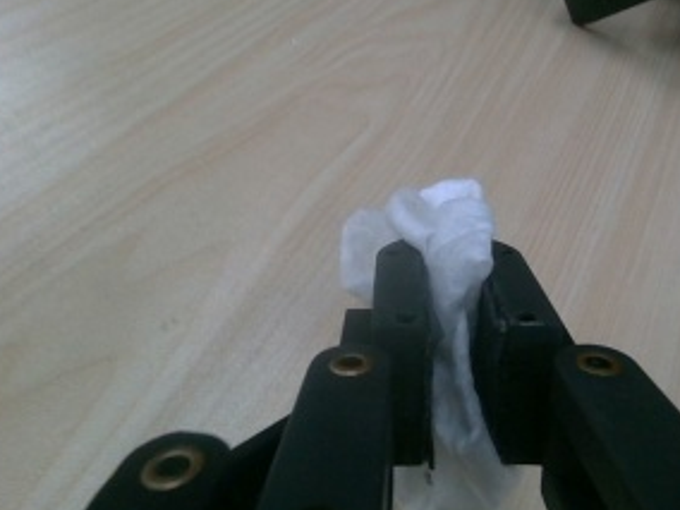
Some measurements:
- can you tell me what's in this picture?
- a black gripper is holding a crumpled, soft-looking white thing over a light wood-grain surface, with a bit of something black in the top right corner.
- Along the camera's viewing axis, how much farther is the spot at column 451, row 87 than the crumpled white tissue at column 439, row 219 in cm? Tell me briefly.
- Around 10.3 cm deeper.
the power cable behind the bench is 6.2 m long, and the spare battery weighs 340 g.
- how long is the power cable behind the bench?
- it's 6.2 m long.
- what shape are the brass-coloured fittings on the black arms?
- round, like rings
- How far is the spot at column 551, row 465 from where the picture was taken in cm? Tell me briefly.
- 7.4 cm from the camera.
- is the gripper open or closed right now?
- closed on something
